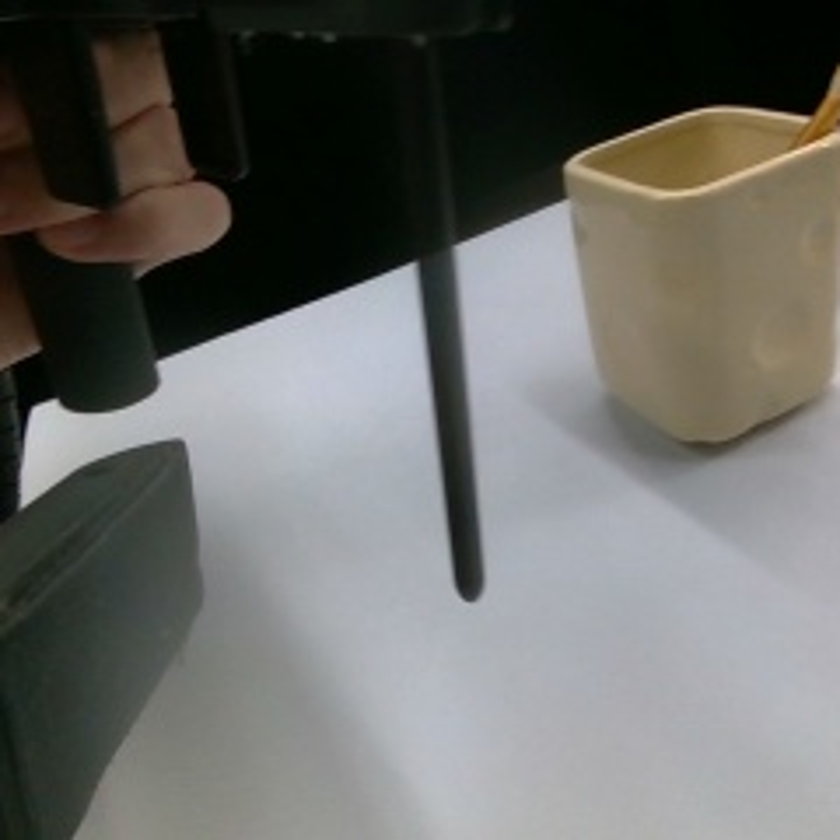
Q: The cream square cup at x=708, y=264 — how wide is it in reality, in centimeters? Just the number.
A: 9.6
Q: Roughly how long would you say the cream square cup at x=708, y=264 is, in centimeters? Just the number.
A: 13.9
Q: Depth estimate for the cream square cup at x=708, y=264, please. Report lengths in centimeters. Just the number.
A: 25.9
Q: distance camera the wooden stick at x=838, y=92
Report lengths in centimeters. Just the number.
A: 25.6
